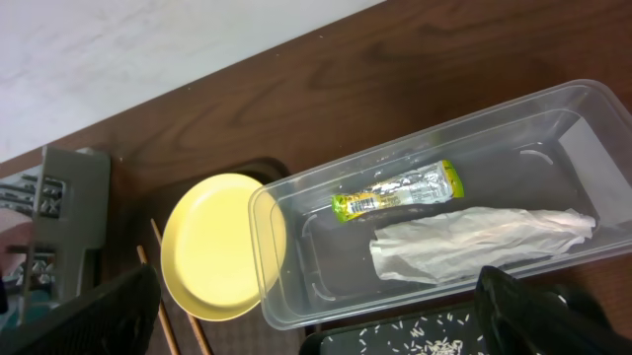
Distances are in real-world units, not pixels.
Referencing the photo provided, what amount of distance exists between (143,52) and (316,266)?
1.288 ft

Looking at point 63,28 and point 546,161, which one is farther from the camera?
point 63,28

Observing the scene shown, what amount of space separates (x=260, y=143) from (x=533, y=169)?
1.095 feet

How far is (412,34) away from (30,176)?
59.3cm

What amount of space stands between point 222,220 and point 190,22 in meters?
0.274

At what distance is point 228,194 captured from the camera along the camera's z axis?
44.9cm

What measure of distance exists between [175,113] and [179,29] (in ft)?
0.470

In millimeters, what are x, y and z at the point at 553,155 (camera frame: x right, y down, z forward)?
(248, -21, 328)

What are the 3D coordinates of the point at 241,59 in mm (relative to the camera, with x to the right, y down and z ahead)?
(-116, -188, 516)

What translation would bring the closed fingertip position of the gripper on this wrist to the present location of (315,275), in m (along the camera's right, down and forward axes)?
(0.003, 0.082, 0.279)

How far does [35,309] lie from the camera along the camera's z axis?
0.402 metres

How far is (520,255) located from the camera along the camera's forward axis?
298 millimetres

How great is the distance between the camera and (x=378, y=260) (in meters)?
0.339

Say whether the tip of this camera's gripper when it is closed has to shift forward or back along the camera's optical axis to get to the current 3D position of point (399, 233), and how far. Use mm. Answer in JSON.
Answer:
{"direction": "forward", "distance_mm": 243}

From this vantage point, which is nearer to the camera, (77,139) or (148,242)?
(148,242)

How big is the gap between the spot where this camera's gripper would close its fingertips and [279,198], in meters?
0.241

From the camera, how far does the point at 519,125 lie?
12.16 inches

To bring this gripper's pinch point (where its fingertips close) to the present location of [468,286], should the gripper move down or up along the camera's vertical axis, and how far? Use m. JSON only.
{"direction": "down", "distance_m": 0.071}

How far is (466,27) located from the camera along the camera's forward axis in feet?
1.331

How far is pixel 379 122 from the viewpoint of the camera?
0.408 m

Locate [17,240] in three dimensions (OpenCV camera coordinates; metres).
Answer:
(-0.411, 0.089, 0.441)

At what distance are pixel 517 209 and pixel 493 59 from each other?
19.0 centimetres

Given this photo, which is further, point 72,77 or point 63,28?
point 72,77

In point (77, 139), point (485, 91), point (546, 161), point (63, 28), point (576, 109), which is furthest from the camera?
point (77, 139)

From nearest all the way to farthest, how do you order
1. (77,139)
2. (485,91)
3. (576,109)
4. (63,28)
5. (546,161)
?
1. (576,109)
2. (546,161)
3. (485,91)
4. (63,28)
5. (77,139)

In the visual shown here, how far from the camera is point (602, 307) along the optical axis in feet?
0.938

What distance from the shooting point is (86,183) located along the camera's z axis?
50.0 cm
